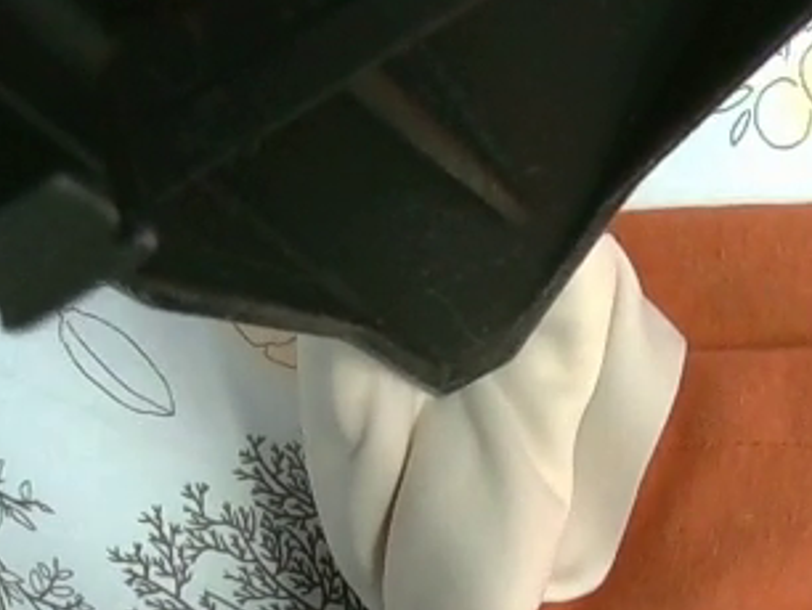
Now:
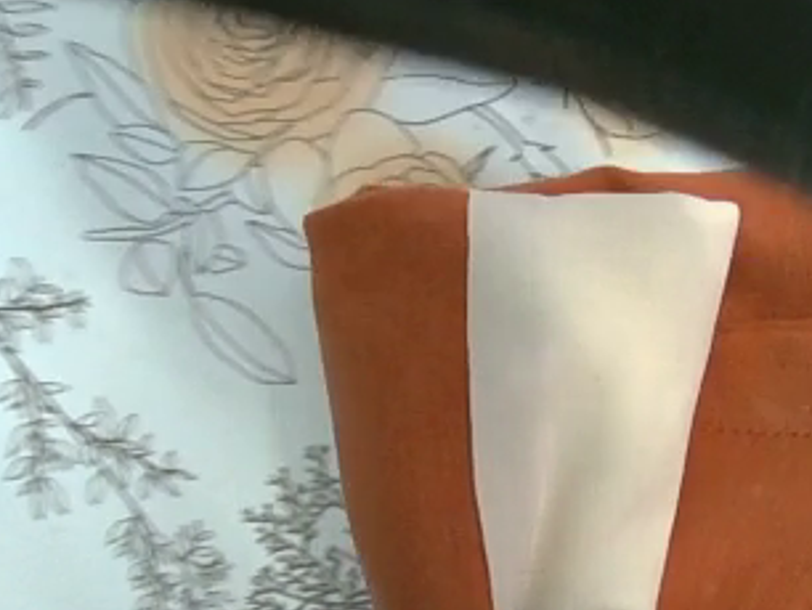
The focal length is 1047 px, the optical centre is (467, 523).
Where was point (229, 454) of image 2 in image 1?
[94, 488]
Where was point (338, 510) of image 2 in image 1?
[217, 554]
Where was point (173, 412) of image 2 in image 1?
[30, 438]
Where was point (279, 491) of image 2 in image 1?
[151, 531]
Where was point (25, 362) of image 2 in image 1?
out of view
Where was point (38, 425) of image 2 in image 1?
out of view
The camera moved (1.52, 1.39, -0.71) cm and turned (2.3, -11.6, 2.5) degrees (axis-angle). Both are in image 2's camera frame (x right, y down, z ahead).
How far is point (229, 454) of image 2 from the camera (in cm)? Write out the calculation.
In image 1: (94, 488)
Lens distortion: small
With the camera's turn undone = (94, 488) rotated by (-2.3, 11.6, -2.5) degrees = (320, 542)
Parallax in x = 320 − 229 = 91 px
Pixels from centre = 320 − 467 = -147 px
Depth = (focal length × move right − pixels from centre × move ahead) ÷ parallax = (1047 × 1.52 − (-147) × (-0.71)) ÷ 91 = (1591.44 − 104.37) ÷ 91 = 1487.07 ÷ 91 = 16.3 cm
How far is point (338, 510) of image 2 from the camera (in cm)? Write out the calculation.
In image 1: (217, 554)
Lens distortion: small
With the camera's turn undone = (217, 554) rotated by (-2.3, 11.6, -2.5) degrees = (436, 601)
Parallax in x = 436 − 338 = 98 px
Pixels from centre = 436 − 467 = -31 px
Depth = (focal length × move right − pixels from centre × move ahead) ÷ parallax = (1047 × 1.52 − (-31) × (-0.71)) ÷ 98 = (1591.44 − 22.01) ÷ 98 = 1569.43 ÷ 98 = 16.0 cm
